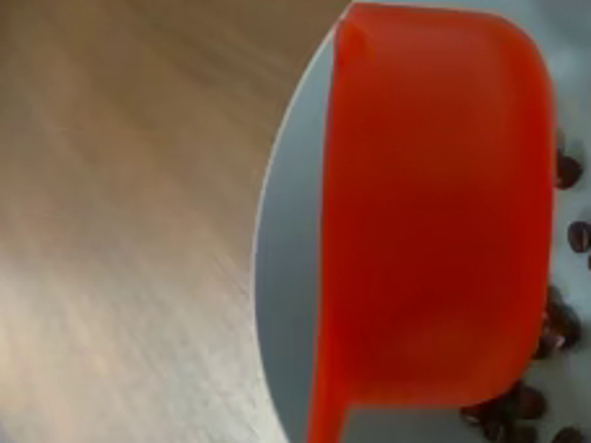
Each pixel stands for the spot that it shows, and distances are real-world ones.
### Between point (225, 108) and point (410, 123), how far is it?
It comes to 32.2 cm.

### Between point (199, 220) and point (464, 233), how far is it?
It comes to 32.4 cm.

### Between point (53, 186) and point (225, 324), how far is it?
It comes to 26.4 cm.

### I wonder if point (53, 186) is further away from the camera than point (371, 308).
yes

